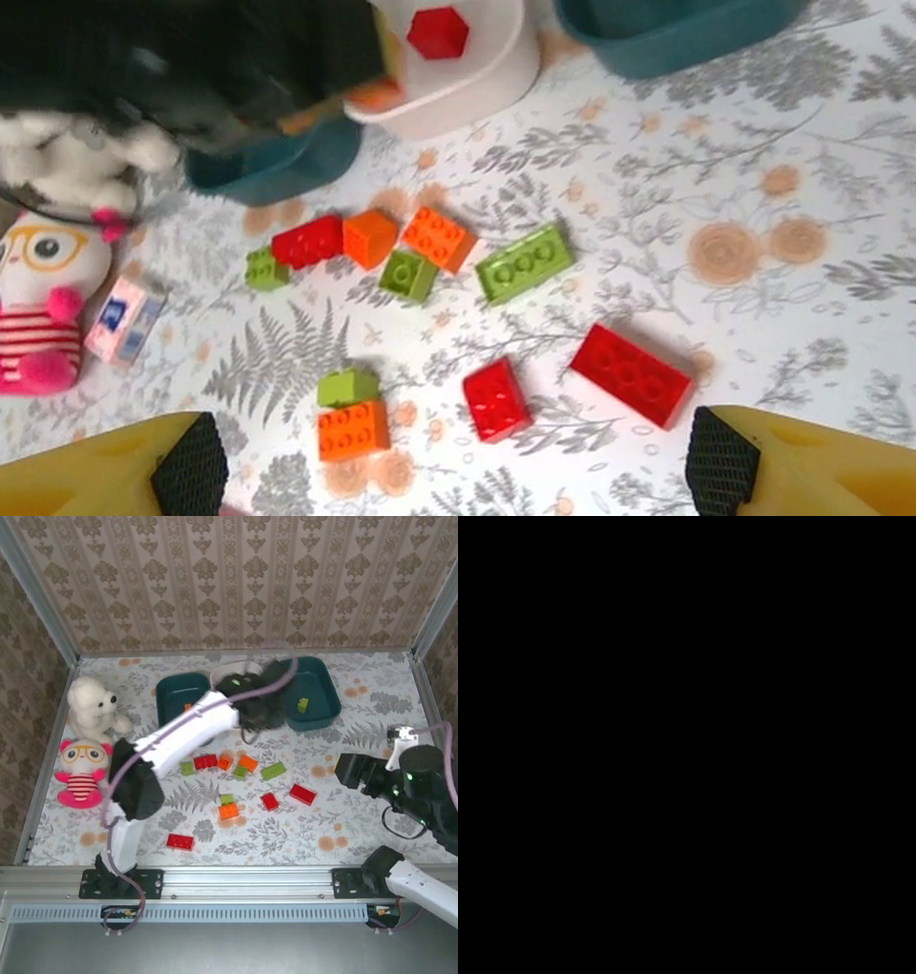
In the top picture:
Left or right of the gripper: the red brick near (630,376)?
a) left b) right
b
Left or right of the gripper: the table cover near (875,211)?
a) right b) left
a
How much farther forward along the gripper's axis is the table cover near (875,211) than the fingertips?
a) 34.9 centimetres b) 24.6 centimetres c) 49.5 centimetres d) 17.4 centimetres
b
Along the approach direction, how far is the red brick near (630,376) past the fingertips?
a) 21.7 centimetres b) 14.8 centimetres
a
